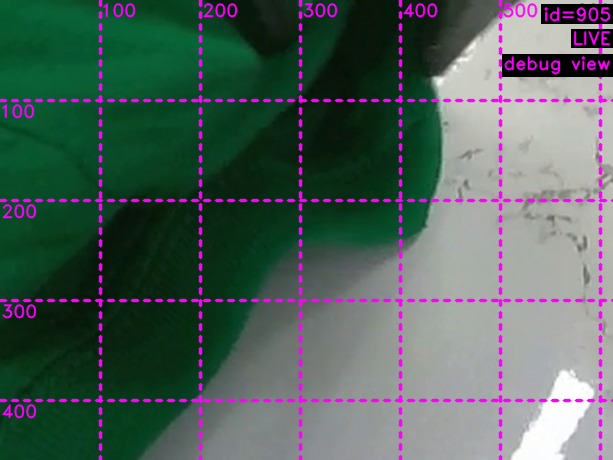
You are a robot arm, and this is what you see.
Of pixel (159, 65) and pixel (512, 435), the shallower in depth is pixel (512, 435).
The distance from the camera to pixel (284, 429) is 11.9 cm.
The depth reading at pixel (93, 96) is 13.8 cm.
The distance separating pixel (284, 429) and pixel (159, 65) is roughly 6.9 cm.
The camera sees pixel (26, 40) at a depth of 14.6 cm.
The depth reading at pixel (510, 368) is 12.6 cm.
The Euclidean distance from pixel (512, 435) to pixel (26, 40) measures 11.1 cm.
